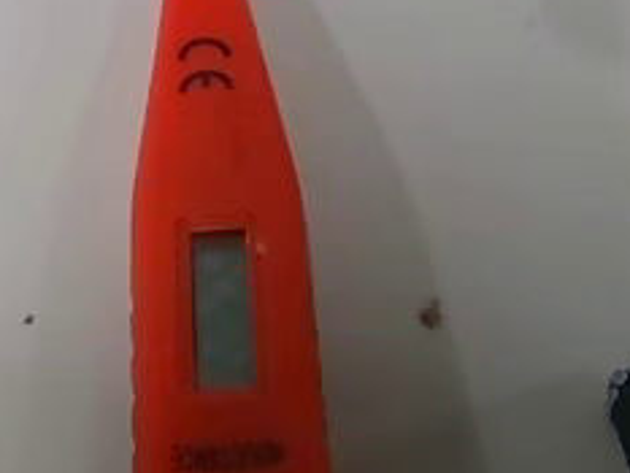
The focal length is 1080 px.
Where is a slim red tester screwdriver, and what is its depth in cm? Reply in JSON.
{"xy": [223, 414], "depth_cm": 8.6}
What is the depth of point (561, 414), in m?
0.101
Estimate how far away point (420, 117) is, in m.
0.112
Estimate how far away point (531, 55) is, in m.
0.113
